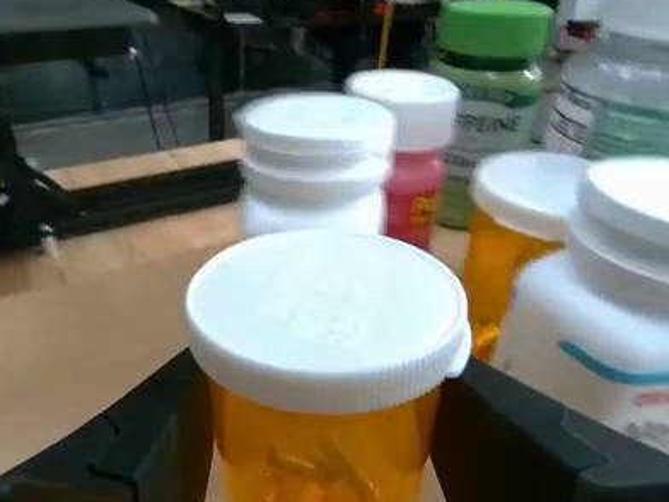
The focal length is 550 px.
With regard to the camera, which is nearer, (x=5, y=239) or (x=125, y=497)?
(x=125, y=497)

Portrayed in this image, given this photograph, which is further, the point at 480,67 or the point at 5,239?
the point at 5,239

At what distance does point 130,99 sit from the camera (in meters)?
3.079

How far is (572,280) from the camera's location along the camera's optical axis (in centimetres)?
12.0

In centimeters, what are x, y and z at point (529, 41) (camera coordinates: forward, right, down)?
(23.6, 7.8, -8.4)

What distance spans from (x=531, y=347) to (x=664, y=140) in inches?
3.46

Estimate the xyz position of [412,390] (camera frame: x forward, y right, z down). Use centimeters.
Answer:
(7.8, 1.1, 1.9)

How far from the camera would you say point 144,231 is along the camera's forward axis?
538mm

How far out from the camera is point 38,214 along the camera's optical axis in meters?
0.492

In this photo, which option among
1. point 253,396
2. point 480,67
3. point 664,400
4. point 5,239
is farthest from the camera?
point 5,239

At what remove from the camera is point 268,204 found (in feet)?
0.460

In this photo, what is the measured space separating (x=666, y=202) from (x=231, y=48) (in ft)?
8.150

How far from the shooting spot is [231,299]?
8.5 cm

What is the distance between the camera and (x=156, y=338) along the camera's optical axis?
190 mm

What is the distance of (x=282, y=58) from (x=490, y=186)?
2.853 m

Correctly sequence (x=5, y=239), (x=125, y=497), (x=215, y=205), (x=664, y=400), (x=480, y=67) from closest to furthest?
(x=125, y=497) → (x=664, y=400) → (x=480, y=67) → (x=5, y=239) → (x=215, y=205)

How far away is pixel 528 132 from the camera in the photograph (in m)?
0.254

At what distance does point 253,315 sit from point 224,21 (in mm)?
2378

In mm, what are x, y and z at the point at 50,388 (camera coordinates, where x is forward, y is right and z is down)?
(166, -91, 44)

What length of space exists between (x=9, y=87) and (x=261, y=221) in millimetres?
3283

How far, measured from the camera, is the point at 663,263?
10.6cm

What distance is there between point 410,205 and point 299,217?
72mm

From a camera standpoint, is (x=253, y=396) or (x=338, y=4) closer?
(x=253, y=396)
